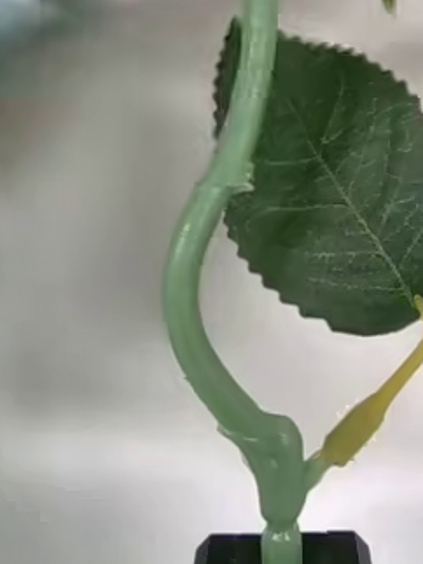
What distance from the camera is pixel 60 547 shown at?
19.3 centimetres

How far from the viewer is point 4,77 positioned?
0.168 m

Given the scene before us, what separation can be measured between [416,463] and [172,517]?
6.4 centimetres

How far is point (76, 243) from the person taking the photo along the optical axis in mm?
173

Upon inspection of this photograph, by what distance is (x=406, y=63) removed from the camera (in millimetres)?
144

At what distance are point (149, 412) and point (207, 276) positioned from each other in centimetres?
3.9

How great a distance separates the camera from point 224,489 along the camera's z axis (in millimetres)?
178

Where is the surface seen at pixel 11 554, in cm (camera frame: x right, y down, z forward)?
(-5.3, 7.3, 19.8)

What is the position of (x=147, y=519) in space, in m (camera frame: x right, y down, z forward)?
(-0.016, 0.060, 0.185)

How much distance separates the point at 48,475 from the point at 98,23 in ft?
0.382

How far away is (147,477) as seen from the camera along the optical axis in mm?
182

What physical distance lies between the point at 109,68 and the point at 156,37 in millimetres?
14

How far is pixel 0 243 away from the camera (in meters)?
0.178

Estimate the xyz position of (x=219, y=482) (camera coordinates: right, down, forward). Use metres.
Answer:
(0.002, 0.050, 0.178)

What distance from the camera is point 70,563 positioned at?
0.635ft

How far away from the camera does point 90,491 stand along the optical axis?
0.614ft
